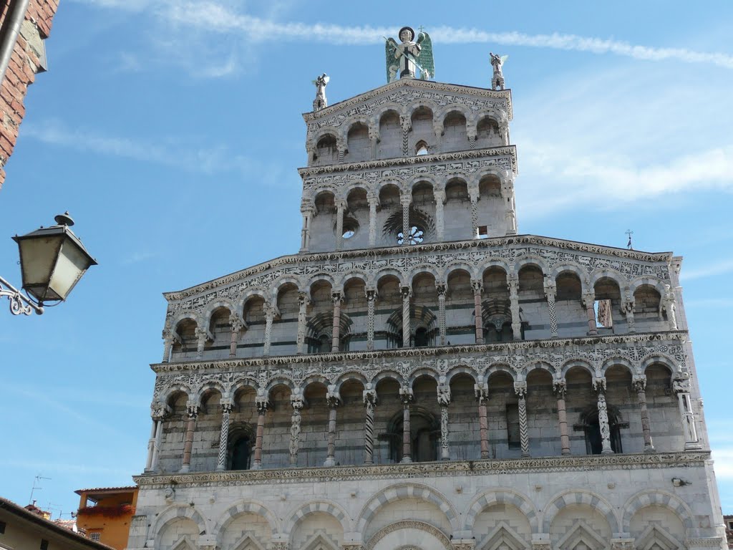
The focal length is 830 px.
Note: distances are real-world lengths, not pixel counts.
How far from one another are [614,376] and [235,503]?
10836 mm

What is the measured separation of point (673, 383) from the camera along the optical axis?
21.8 meters

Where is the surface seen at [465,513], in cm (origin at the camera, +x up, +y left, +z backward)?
(-605, -251, -2114)

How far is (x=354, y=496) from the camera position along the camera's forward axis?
21891mm

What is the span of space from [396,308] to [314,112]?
8.67m

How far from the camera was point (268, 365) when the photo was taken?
2419 cm

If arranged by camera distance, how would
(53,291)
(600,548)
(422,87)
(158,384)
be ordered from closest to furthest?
(53,291) → (600,548) → (158,384) → (422,87)

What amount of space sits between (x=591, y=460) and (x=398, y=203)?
34.8 feet

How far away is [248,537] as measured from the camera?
2212cm

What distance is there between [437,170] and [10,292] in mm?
21838

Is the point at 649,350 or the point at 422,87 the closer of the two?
the point at 649,350

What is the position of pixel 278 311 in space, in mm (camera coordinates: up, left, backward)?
(-1109, 2712, -25609)

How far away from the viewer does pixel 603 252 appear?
24.0 meters

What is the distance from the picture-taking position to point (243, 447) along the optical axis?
24.7 metres

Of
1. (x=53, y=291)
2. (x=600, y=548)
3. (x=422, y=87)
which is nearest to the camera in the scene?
(x=53, y=291)

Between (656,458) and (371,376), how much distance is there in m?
7.75

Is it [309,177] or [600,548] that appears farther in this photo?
[309,177]

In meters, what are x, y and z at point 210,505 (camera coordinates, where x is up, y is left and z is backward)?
(-6.23, 4.23, -22.59)

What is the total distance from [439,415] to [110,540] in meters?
17.6

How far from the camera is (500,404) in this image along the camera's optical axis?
23125 millimetres

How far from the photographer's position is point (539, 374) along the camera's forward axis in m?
23.0

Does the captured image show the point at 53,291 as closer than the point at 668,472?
Yes

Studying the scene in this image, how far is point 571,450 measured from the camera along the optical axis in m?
22.1
